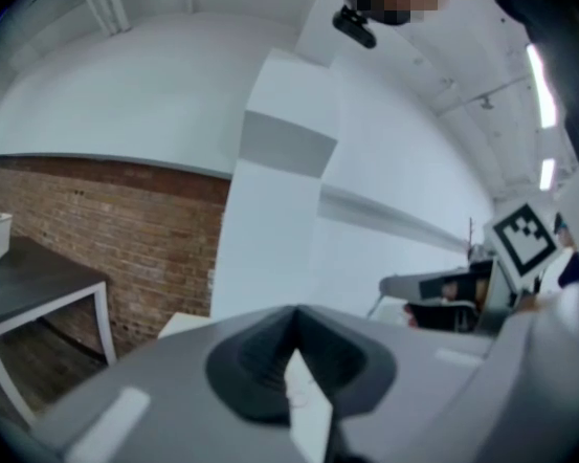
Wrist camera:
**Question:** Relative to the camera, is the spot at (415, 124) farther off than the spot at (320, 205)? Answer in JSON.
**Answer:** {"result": true}

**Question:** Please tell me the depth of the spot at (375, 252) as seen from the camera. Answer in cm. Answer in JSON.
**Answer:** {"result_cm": 105.0}

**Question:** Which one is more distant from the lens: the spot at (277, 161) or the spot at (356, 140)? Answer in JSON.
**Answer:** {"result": "spot at (356, 140)"}

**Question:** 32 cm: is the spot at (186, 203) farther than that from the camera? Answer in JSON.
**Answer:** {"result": true}

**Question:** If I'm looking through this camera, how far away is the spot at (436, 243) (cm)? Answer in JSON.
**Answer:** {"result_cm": 132.1}

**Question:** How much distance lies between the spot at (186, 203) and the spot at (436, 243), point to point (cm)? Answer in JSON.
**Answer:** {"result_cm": 220.8}

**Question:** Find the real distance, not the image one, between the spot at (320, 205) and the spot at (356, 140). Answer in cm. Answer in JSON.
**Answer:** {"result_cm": 47.5}

